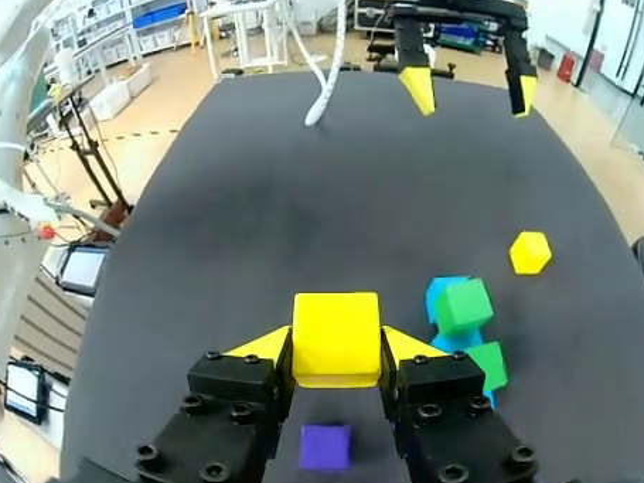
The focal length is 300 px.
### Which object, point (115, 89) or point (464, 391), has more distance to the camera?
Point (115, 89) is further away.

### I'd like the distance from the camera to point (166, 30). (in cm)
It's roughly 305.9 centimetres from the lens.

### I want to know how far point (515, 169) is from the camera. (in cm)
About 34.9 centimetres from the camera.

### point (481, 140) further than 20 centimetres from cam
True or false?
true

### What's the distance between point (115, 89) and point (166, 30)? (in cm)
Around 187.1 centimetres, point to point.

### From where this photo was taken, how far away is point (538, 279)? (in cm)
24.6 centimetres.

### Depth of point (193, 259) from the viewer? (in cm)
Close to 27.8 centimetres.

